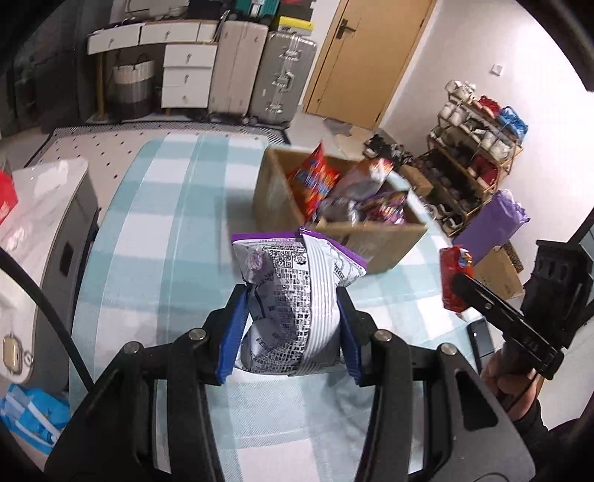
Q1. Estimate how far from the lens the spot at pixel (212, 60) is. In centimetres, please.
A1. 112.9 cm

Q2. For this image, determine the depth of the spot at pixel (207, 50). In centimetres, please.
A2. 106.4 cm

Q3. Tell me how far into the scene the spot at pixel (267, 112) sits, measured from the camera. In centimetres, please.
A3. 152.3 cm

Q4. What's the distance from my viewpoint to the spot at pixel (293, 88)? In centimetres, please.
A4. 140.6 cm

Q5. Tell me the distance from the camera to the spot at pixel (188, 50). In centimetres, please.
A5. 101.9 cm

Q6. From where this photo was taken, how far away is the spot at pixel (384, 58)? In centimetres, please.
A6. 167.4 cm

